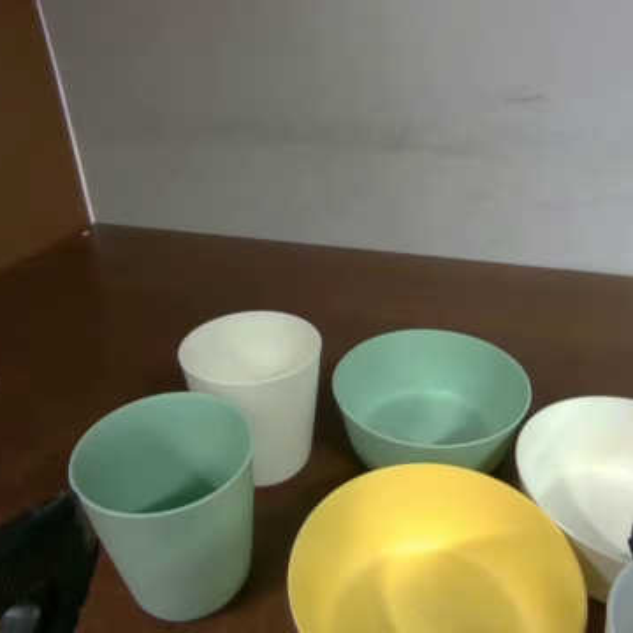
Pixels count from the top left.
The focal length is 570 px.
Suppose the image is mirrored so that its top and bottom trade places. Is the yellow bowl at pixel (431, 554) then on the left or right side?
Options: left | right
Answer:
right
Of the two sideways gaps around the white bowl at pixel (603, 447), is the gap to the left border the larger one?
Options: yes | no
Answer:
yes
